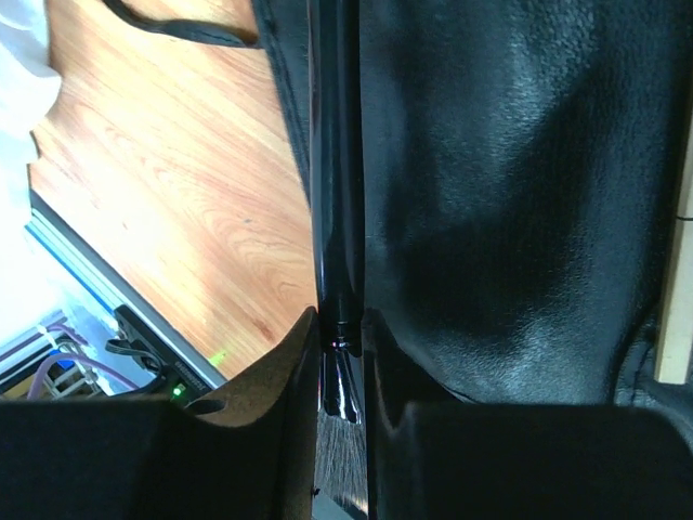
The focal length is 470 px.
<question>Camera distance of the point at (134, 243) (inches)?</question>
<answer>12.6 inches</answer>
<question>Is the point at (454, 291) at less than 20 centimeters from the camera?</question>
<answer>yes</answer>
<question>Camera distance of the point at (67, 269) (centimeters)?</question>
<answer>49.9 centimeters</answer>
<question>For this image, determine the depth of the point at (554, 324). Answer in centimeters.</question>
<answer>11.5 centimeters</answer>
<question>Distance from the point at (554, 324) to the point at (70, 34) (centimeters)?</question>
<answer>23.7 centimeters</answer>
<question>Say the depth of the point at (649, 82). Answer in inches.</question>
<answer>2.9 inches</answer>
